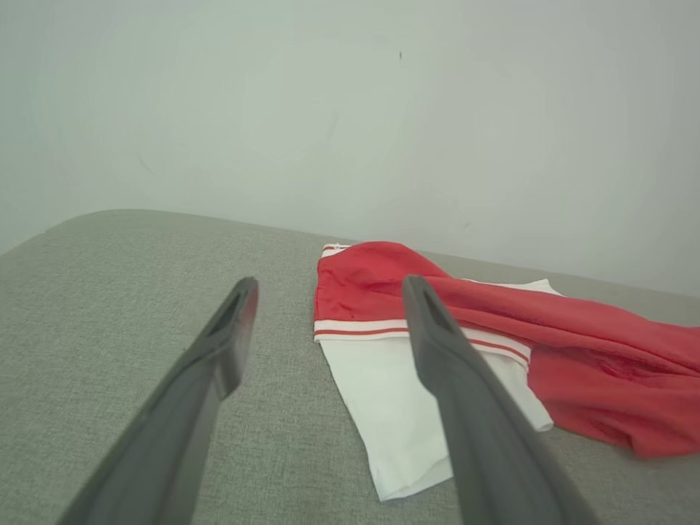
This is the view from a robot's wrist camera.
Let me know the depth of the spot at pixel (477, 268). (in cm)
approximately 46.9 cm
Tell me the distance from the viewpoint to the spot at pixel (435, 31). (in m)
approximately 0.533 m
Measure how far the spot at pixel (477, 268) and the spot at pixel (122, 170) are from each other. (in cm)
approximately 60.6 cm
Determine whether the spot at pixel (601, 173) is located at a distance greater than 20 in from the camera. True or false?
true
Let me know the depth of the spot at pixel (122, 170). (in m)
approximately 0.593 m
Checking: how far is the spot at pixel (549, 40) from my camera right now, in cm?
approximately 54.3 cm
